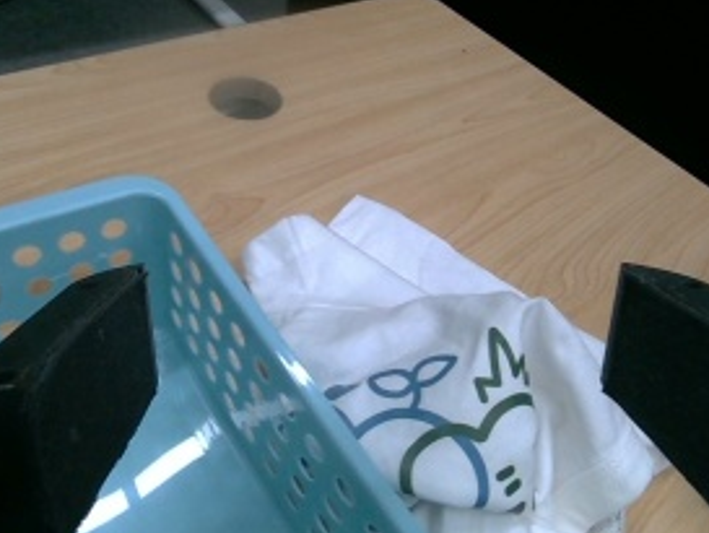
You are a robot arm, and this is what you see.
* **pixel of the shirt:** (424, 380)
